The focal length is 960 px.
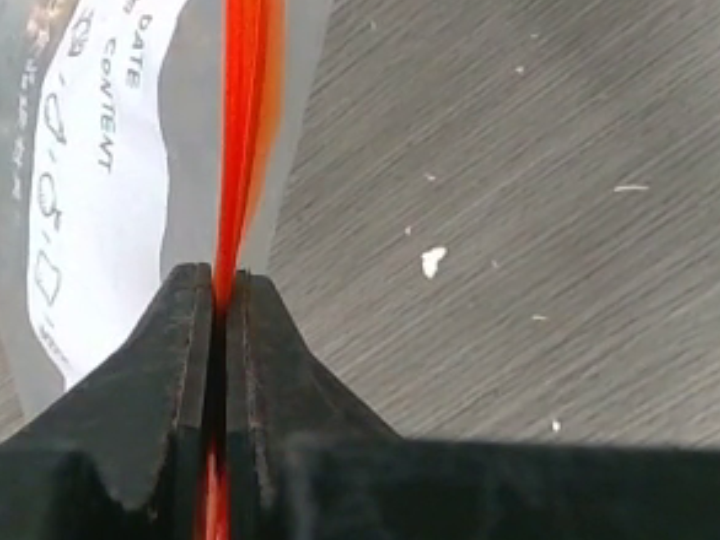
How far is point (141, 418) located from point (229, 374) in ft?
0.055

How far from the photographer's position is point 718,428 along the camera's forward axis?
0.303 meters

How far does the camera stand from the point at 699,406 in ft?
0.999

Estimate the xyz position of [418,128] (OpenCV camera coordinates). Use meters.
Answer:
(0.019, -0.047, 0.323)

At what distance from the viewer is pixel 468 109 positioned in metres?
0.319

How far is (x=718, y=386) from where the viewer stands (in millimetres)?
303

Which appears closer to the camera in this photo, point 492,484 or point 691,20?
point 492,484

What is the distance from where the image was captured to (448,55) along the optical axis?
12.63 inches

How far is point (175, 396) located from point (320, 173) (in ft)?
0.791

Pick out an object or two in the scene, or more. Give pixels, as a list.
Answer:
- clear thin plastic zip-top bag (101, 82)

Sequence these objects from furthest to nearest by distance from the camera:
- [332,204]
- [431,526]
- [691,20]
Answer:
[332,204] → [691,20] → [431,526]

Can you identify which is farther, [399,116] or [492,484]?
[399,116]

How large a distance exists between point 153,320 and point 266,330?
0.047 ft

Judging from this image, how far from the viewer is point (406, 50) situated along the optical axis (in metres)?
0.324

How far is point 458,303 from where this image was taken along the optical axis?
0.320 metres

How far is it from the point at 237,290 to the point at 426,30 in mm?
212

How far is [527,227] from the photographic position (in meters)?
0.315

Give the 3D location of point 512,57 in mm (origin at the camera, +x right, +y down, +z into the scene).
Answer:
(49, -69, 316)
